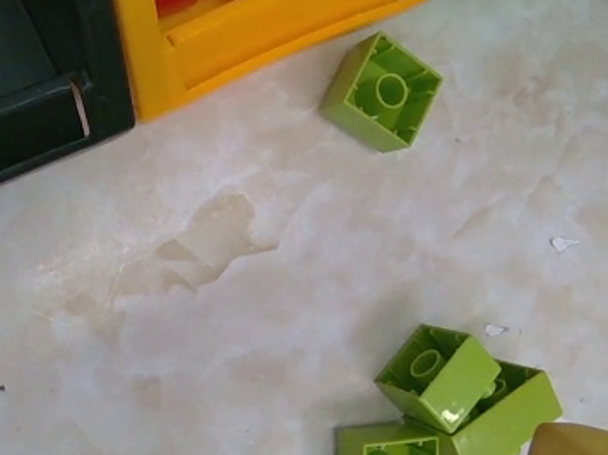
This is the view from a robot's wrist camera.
How far is the spot at pixel (338, 171) away from the orange bin at (264, 16), in m?
0.076

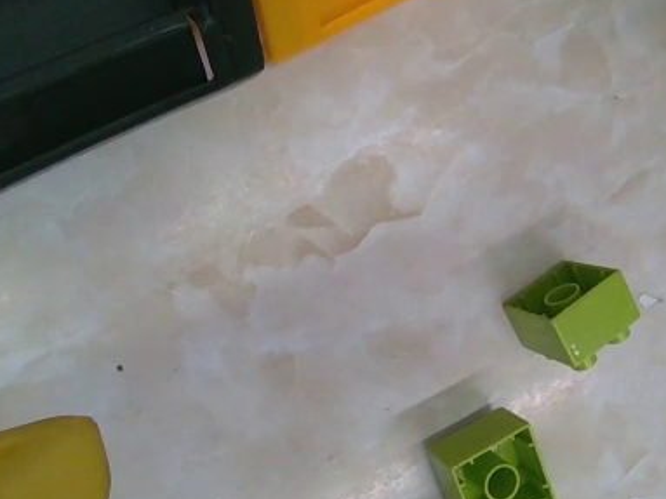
How far is the spot at pixel (482, 14) away from the black bin at (6, 46), in m?
0.152

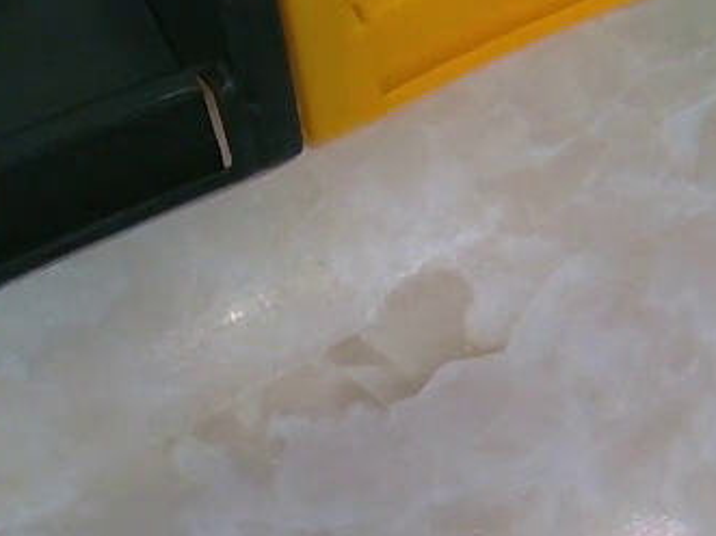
How far is the black bin at (24, 169) away from the spot at pixel (658, 413), in m?
0.170

